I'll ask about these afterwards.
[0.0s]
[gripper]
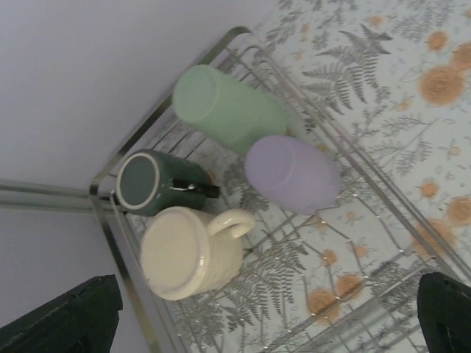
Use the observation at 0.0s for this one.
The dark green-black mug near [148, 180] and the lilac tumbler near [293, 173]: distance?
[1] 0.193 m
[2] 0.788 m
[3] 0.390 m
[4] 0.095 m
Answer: [1]
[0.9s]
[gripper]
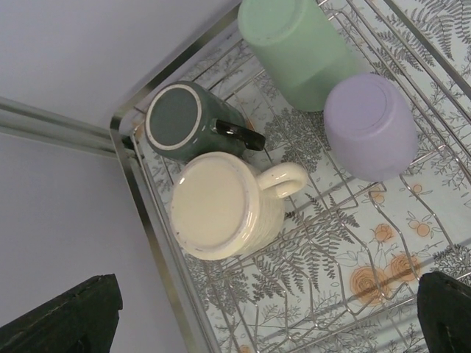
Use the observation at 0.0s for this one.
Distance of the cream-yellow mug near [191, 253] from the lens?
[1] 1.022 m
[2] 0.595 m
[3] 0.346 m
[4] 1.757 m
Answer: [3]
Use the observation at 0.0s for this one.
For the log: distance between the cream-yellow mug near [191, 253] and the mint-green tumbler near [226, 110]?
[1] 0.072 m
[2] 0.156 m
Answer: [2]
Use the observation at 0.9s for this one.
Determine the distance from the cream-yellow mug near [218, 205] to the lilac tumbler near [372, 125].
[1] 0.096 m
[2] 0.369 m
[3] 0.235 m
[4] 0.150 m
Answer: [4]
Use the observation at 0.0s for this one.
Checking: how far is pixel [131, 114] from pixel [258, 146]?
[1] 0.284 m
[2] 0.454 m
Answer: [1]
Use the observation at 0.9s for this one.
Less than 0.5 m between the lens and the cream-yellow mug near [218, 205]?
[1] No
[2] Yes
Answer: [2]
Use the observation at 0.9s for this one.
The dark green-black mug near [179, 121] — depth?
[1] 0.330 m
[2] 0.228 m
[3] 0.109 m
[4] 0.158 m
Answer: [1]
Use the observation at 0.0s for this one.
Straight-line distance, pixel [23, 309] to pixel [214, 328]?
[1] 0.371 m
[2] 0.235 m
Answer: [2]
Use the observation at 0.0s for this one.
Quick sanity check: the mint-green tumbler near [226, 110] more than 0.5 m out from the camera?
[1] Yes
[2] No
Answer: [2]
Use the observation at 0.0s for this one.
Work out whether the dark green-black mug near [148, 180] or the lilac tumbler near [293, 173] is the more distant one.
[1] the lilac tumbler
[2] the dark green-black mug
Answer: [2]
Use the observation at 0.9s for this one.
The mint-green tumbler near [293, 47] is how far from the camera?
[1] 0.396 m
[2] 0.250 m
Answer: [2]
